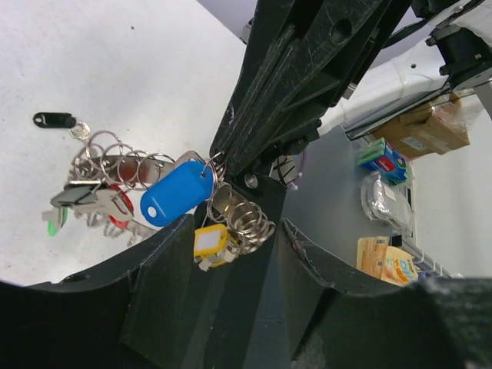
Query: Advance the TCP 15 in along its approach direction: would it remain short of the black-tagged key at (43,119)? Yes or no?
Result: No
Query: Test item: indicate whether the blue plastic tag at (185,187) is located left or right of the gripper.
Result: Left
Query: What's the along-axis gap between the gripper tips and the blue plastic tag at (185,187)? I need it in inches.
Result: 0.3 in
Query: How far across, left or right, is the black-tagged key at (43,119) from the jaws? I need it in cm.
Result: Left by 25.7 cm
